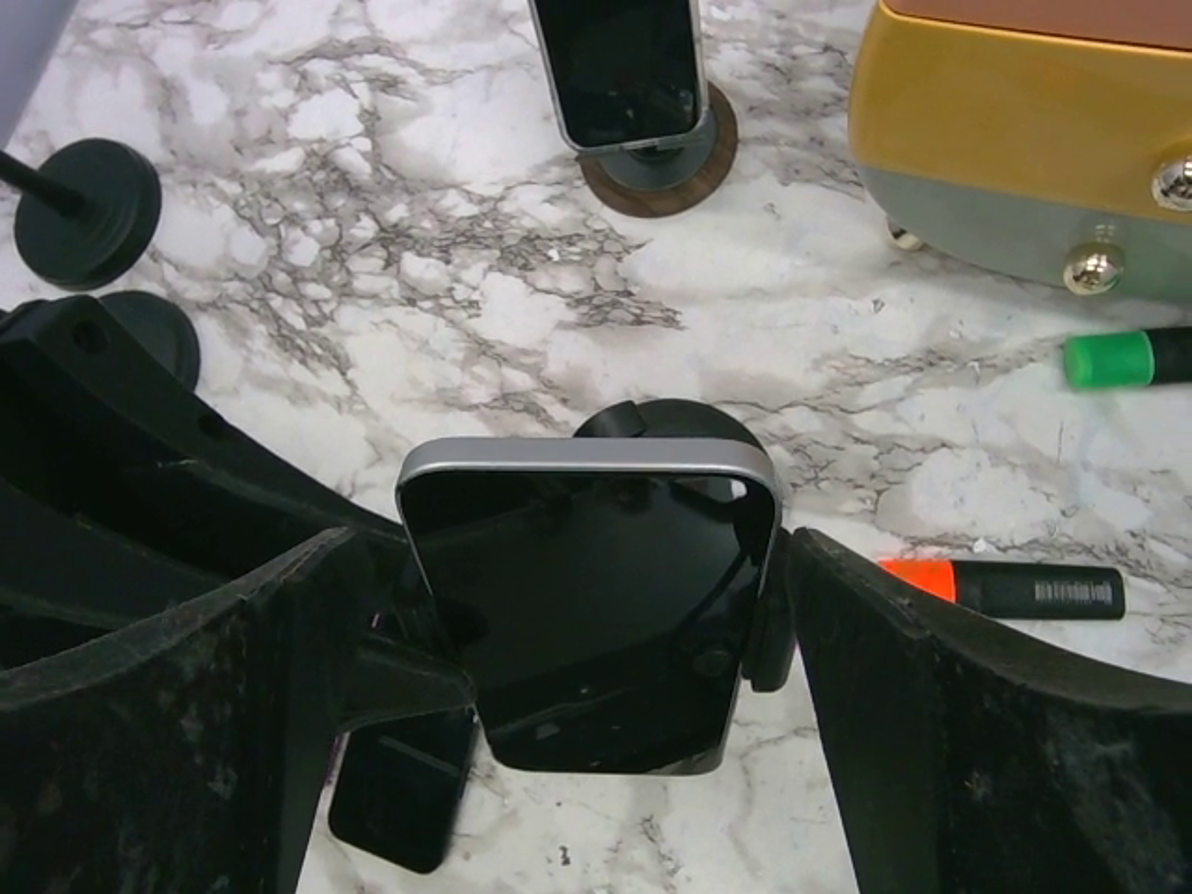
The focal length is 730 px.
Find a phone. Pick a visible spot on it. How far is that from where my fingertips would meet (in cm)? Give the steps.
Where the fingertips would meet: pixel (572, 548), depth ≈ 14.9 cm
Phone: pixel (587, 615), depth ≈ 15.7 cm
Ahead = object depth - fingertip depth = 15.7 - 14.9 = 0.8 cm
Right of the fingertips ≈ 0.3 cm
Down from the fingertips ≈ 1.6 cm
Distance = √(ahead² + right² + down²) = √(0.8² + 0.3² + 1.6²) = 1.8 cm
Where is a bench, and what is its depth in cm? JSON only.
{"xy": [373, 243], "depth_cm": 46.5}
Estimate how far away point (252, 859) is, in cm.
10.0
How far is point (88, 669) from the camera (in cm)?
7.8
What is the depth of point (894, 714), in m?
0.094
